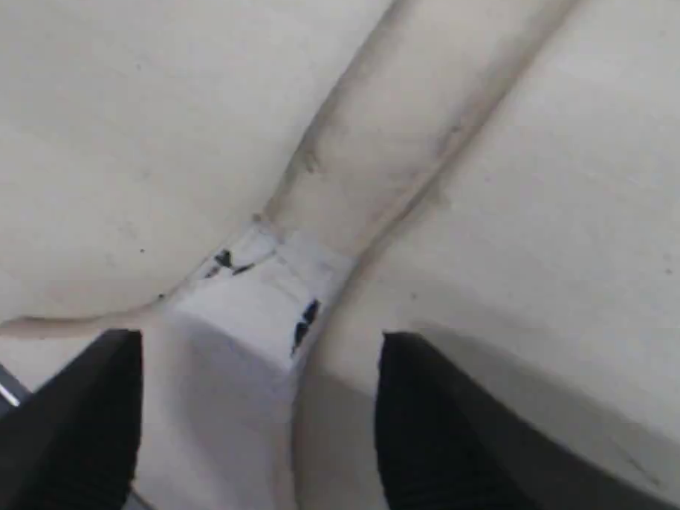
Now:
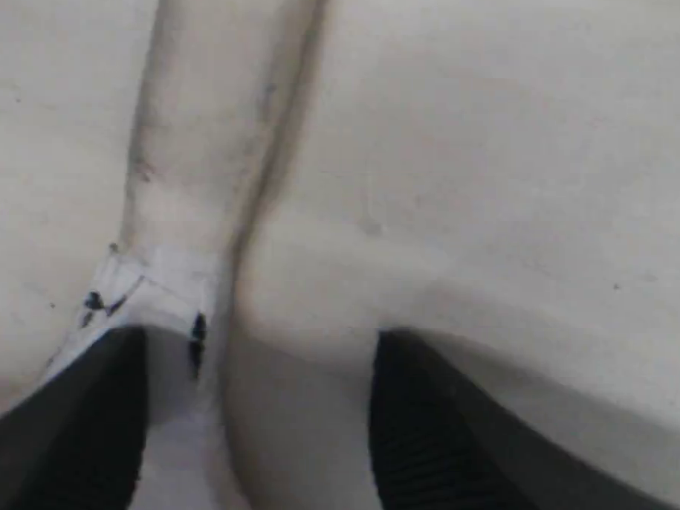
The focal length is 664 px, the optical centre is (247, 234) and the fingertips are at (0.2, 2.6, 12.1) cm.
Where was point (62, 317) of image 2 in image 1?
[153, 264]
